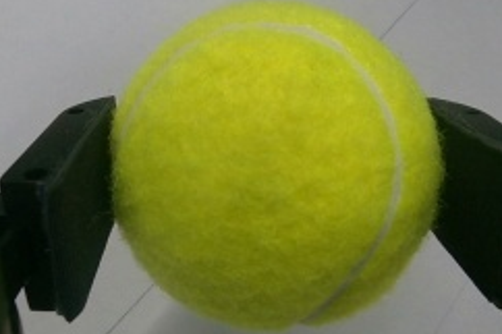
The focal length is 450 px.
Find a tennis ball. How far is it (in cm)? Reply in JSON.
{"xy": [276, 148], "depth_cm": 7.9}
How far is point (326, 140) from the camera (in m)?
0.079
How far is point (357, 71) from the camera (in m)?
0.083
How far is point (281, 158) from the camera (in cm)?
7.9
